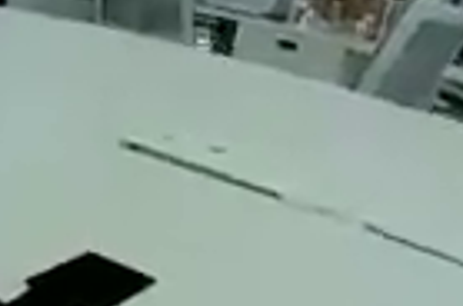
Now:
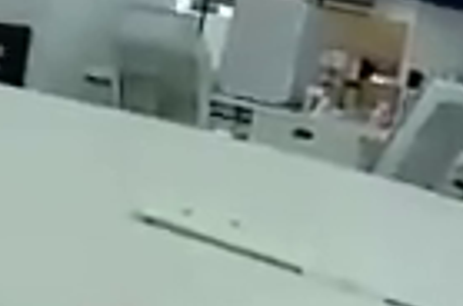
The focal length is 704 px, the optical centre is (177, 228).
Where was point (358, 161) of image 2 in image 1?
[341, 76]
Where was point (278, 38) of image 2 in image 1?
out of view
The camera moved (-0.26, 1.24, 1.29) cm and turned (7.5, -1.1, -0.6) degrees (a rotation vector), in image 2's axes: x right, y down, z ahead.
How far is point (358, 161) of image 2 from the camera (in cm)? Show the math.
Match in image 1: (341, 76)
Lens distortion: too large to triangulate
Depth by eye ~ 228.2 cm
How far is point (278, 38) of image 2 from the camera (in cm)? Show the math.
Match in image 1: out of view, so can't triangulate
Depth by eye ~ 238.4 cm
